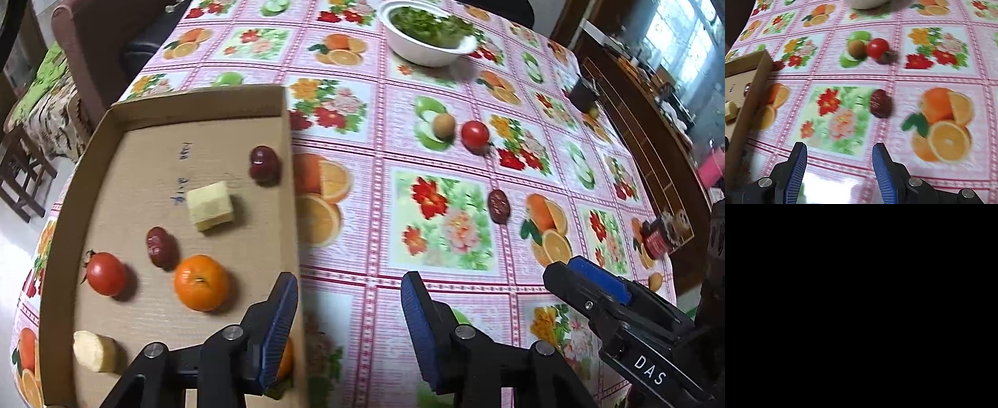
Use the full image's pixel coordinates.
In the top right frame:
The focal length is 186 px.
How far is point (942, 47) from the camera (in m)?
0.223
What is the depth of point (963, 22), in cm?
23.4
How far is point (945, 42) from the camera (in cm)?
22.5
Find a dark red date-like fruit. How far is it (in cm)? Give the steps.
Pixel: (879, 102)
Opposite edges: (881, 89), (881, 118)
Apparent span = 118 − 89 = 29 px
True span ≈ 3.2 cm
Distance from the camera = focal length × true span / apparent span = 186 × 3.2 / 29 = 20.5 cm
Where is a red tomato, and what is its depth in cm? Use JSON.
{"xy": [877, 48], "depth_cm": 23.1}
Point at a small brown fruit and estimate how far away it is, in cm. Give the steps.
Pixel: (856, 49)
Opposite edges: (856, 39), (857, 60)
Apparent span = √((857 − 856)² + (60 − 39)²) = 21 px
True span ≈ 3.1 cm
Distance from the camera = focal length × true span / apparent span = 186 × 3.1 / 21 = 27.5 cm
